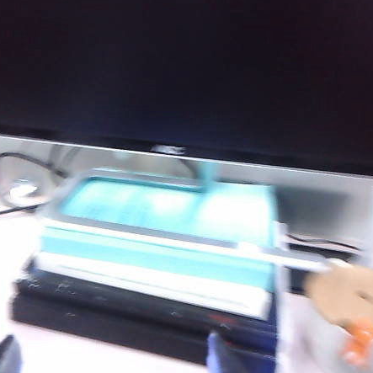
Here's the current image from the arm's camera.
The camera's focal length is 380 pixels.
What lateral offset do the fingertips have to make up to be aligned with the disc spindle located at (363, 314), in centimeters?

Right 19.6 cm.

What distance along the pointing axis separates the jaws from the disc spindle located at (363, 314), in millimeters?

183 mm.

